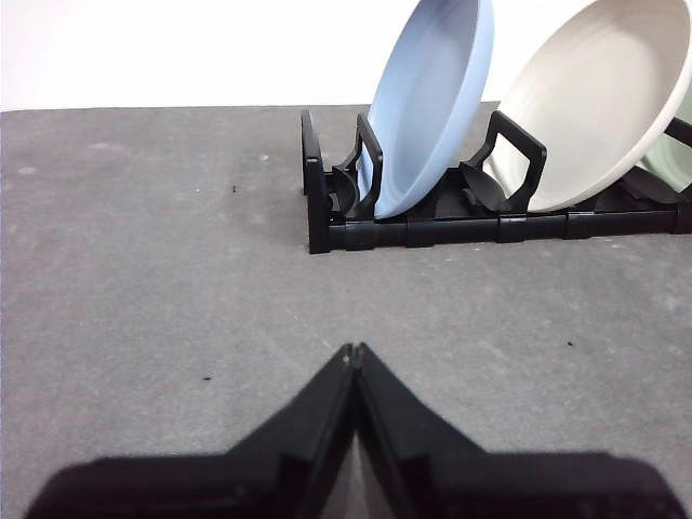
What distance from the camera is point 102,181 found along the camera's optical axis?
0.471m

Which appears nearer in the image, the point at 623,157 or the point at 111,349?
the point at 111,349

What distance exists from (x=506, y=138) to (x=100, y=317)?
0.346 metres

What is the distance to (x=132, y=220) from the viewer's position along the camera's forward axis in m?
0.412

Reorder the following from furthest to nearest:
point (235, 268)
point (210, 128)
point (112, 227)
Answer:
point (210, 128)
point (112, 227)
point (235, 268)

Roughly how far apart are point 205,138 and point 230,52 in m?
0.154

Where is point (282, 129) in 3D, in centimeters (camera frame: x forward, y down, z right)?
(61.1, -16.3, -8.9)

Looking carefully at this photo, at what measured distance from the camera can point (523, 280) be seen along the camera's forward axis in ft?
1.176

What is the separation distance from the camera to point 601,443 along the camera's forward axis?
0.245m

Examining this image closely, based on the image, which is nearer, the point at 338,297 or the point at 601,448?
the point at 601,448

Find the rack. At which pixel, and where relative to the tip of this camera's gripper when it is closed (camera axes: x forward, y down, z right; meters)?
(433,222), offset (0.253, -0.057, 0.062)

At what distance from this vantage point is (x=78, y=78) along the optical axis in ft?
2.094

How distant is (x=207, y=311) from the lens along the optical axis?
0.318 m

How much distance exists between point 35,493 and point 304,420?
7.71 inches

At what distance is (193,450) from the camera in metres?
0.235

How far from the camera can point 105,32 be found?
2.021 ft

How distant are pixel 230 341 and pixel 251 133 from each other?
361mm

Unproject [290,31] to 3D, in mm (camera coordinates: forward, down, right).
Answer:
(649, -301, -84)
